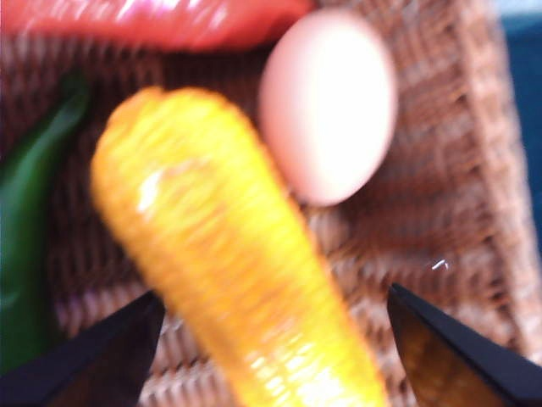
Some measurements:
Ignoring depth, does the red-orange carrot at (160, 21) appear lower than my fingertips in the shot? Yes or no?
No

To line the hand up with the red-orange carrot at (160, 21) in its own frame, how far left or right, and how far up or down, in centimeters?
3.6 cm left; 8.1 cm up

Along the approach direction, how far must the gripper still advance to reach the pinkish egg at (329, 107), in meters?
0.017 m

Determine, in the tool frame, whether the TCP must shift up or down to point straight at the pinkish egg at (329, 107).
Up

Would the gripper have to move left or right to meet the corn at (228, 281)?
Left

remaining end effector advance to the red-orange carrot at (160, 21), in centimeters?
2.3 cm

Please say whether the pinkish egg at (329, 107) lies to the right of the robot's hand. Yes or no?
Yes

